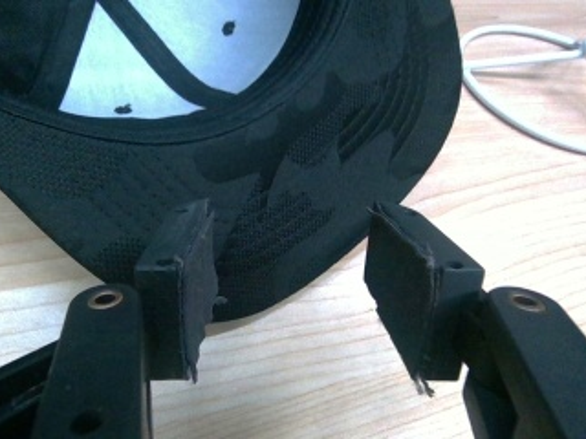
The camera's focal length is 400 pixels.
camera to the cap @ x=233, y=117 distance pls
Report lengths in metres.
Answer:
0.144 metres, roughly.
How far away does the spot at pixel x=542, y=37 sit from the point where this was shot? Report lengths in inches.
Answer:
Around 12.9 inches.
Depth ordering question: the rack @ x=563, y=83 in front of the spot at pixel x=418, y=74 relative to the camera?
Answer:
no
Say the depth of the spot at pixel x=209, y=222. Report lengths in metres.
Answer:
Maybe 0.092 metres.
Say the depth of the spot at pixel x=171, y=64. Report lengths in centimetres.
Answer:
About 22.1 centimetres from the camera.
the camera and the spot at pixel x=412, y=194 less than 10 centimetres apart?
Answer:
no
